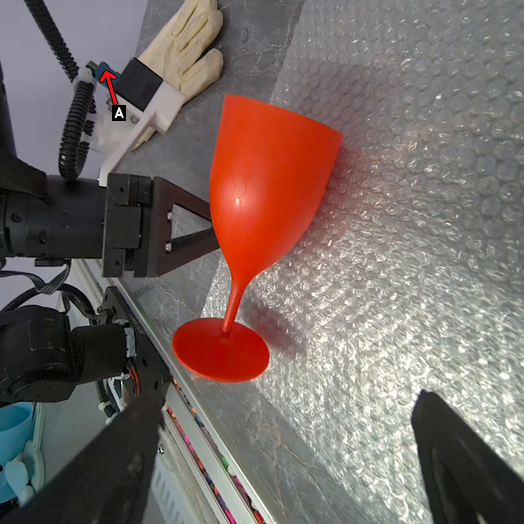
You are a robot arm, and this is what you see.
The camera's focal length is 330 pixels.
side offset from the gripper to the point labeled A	Left 131 millimeters
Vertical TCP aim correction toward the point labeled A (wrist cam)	Up
